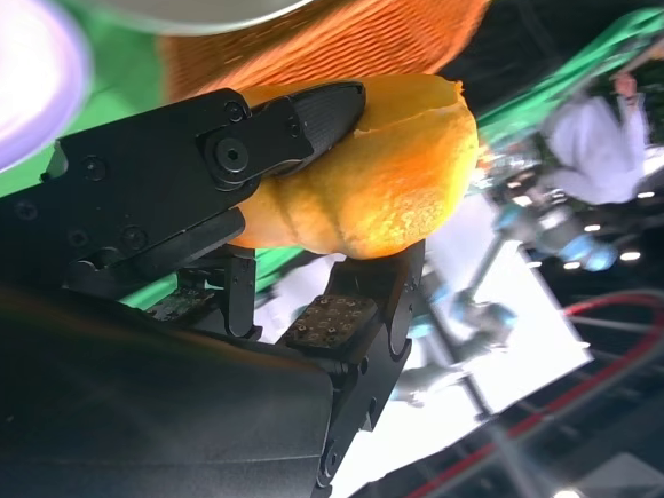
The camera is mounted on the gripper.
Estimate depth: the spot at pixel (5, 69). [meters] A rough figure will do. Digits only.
0.26
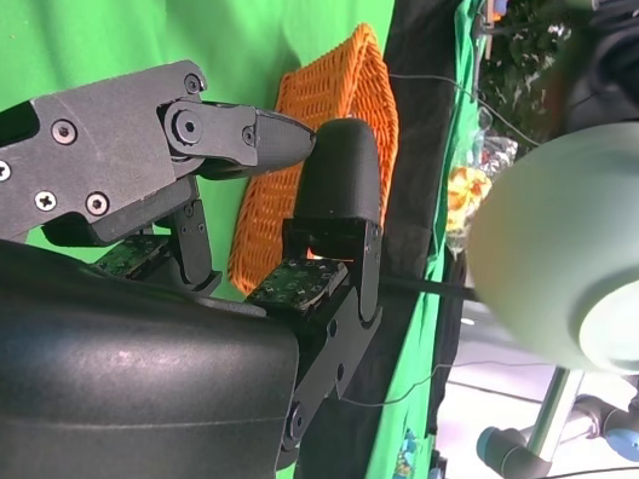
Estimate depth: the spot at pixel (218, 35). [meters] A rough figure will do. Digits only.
0.34
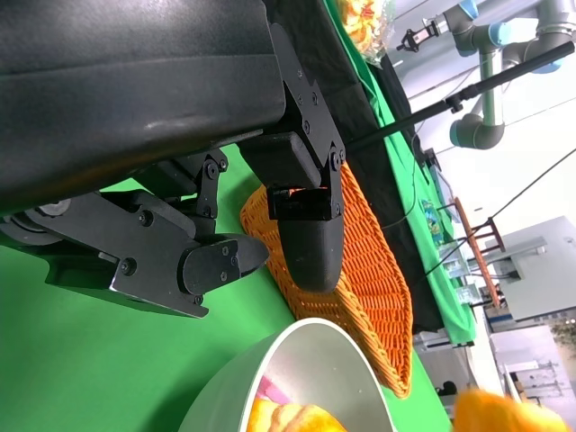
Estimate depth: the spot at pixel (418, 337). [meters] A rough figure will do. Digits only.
1.01
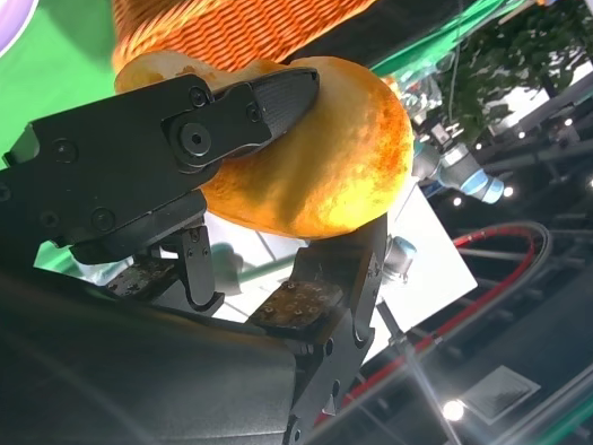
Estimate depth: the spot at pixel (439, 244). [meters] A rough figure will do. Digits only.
1.94
